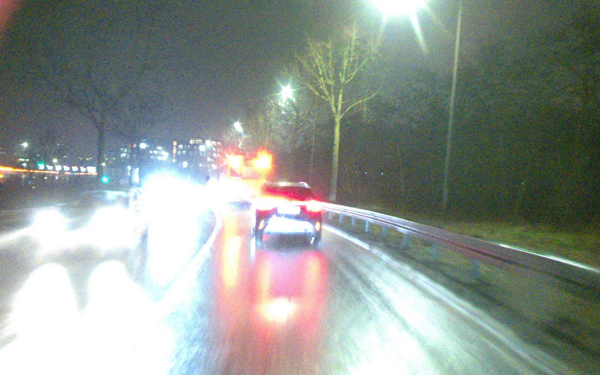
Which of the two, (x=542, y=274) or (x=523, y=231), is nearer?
(x=542, y=274)

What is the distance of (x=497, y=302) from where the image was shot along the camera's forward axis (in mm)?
6684

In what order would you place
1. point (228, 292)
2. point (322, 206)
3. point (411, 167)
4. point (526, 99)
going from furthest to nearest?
point (411, 167) → point (526, 99) → point (322, 206) → point (228, 292)

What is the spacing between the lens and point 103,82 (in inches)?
902

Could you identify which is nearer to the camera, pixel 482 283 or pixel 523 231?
pixel 482 283

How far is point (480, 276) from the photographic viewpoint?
337 inches

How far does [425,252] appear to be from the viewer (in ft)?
36.3

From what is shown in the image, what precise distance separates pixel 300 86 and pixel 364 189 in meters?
19.7

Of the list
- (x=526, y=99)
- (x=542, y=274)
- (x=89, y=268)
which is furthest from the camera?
(x=526, y=99)

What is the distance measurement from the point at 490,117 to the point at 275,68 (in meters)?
14.9

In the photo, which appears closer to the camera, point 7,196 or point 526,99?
point 7,196

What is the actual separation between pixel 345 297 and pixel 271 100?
29.3 metres

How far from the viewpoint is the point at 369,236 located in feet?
47.4

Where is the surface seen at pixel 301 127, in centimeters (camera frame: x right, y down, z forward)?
(13, -406, 3705)

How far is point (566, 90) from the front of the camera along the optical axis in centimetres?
2846

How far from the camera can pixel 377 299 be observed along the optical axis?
719 centimetres

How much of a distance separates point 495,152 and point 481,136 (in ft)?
8.09

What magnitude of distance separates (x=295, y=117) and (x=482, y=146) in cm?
1313

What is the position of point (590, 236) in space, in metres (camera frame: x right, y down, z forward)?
(8.74, 1.42, 15.65)

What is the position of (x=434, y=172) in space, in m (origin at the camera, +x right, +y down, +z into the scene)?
(11.70, -1.25, 45.58)

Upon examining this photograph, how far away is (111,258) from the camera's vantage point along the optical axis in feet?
36.8

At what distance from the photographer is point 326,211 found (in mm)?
12532

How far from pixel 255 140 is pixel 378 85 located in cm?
2569
